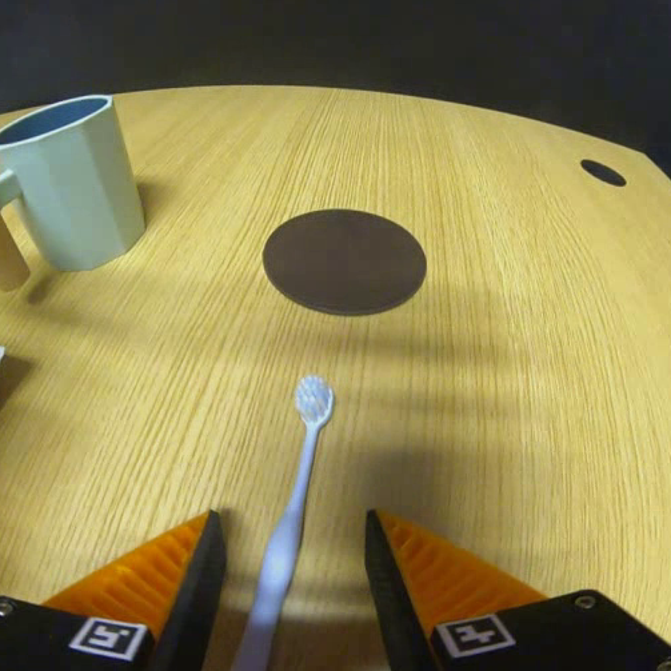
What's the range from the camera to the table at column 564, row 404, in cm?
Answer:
16.9
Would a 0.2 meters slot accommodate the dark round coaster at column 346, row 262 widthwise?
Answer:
yes
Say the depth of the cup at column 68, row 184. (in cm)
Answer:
18.9
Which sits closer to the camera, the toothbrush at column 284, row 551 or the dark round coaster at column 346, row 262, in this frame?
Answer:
toothbrush
